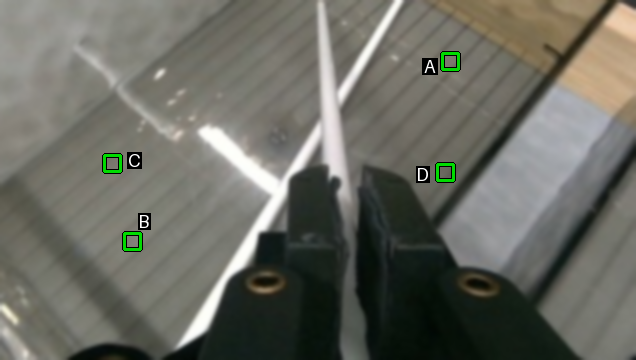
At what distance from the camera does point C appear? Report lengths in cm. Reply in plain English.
Point C lies at roughly 20.5 cm from the camera.

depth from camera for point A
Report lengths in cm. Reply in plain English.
Point A is at a depth of 23.3 cm.

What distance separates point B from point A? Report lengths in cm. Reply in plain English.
The real-world distance between point B and point A is approximately 16.5 cm.

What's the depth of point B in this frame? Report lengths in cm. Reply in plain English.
Point B appears at a camera distance of 19.1 cm.

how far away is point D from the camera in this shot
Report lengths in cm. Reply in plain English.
Measured from the camera, point D is 20.8 cm away.

